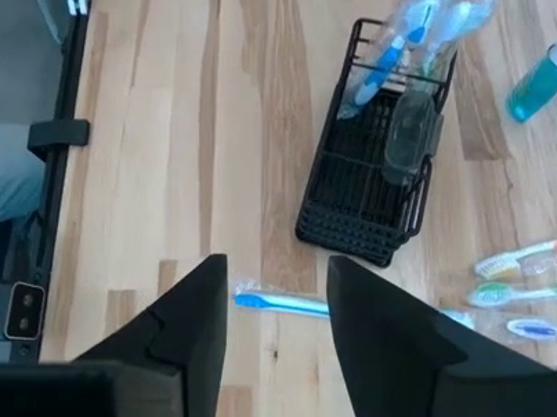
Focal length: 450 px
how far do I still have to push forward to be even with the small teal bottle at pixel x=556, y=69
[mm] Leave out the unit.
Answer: 252
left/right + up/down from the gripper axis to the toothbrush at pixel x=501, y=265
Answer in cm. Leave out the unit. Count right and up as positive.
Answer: [19.7, -11.7]
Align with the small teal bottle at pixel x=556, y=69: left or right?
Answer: right
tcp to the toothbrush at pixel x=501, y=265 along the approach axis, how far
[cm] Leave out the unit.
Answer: 21.2
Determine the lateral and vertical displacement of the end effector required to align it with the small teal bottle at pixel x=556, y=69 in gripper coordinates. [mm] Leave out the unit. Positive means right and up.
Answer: [231, 27]
